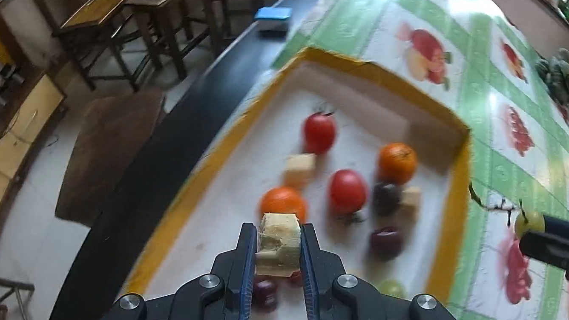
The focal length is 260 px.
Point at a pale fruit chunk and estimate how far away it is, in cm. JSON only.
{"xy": [277, 258], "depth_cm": 10.8}
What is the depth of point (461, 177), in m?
0.188
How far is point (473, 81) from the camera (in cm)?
28.3
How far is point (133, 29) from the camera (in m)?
1.442
